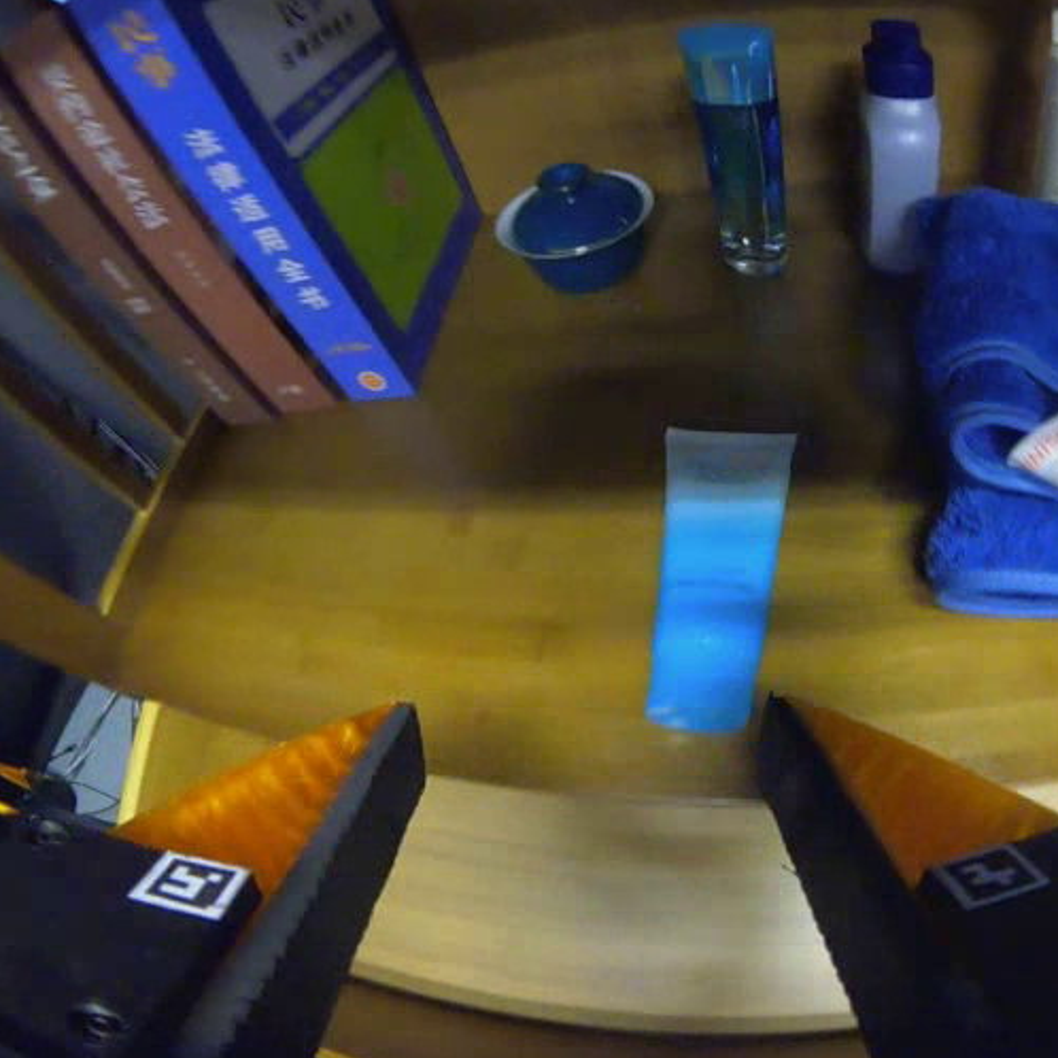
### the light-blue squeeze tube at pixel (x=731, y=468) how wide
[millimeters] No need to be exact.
Roughly 39 mm.

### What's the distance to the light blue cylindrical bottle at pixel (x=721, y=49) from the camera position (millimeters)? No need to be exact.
Roughly 225 mm.

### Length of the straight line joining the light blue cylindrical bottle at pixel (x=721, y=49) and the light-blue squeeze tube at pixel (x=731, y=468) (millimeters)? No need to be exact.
Roughly 192 mm.

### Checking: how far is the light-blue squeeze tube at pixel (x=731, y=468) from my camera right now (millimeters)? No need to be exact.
Roughly 271 mm.

